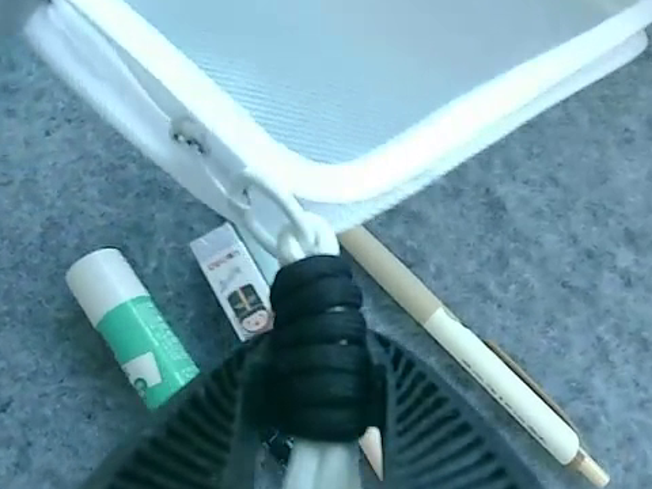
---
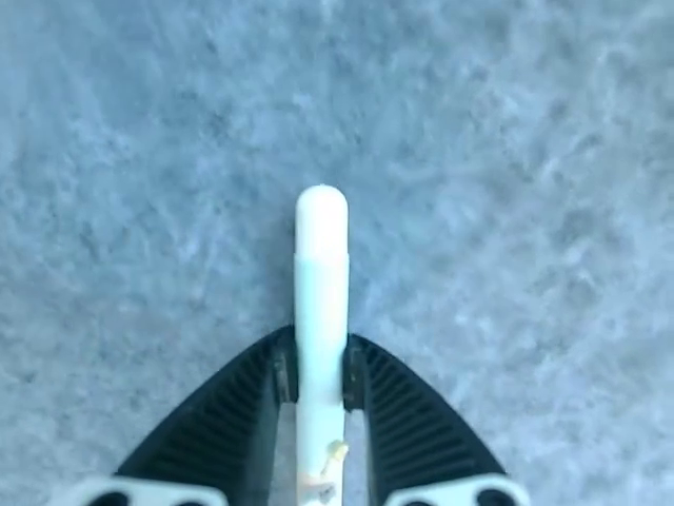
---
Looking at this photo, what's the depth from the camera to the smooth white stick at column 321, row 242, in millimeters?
105
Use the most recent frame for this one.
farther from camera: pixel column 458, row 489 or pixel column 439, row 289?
pixel column 439, row 289
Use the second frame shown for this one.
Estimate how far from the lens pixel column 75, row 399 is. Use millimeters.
130
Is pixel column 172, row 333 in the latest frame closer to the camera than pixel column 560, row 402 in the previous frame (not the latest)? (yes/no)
Yes
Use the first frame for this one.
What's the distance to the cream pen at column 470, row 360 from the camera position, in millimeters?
202
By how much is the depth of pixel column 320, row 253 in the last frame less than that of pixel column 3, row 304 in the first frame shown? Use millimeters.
114
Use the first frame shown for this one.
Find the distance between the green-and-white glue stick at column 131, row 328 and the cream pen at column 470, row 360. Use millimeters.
110
